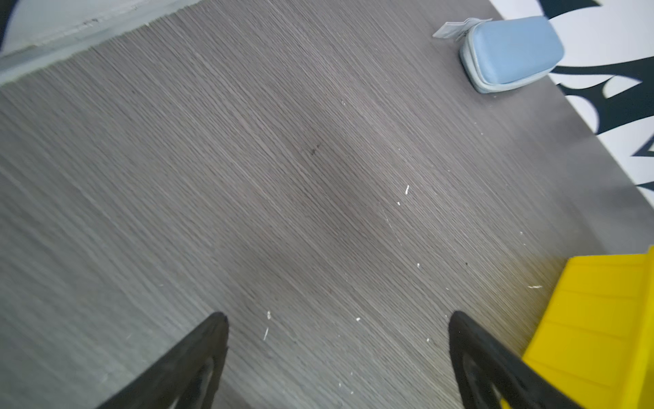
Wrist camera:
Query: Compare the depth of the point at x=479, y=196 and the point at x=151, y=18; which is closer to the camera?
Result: The point at x=151, y=18 sits closer.
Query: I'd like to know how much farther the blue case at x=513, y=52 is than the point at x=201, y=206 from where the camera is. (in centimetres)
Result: I'd say 13.2 cm.
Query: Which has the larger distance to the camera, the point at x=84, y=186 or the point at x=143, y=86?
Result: The point at x=143, y=86 is further.
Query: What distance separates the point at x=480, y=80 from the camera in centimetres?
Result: Estimated at 28.9 cm.
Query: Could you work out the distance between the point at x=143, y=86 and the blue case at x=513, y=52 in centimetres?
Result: Looks like 40.5 cm.
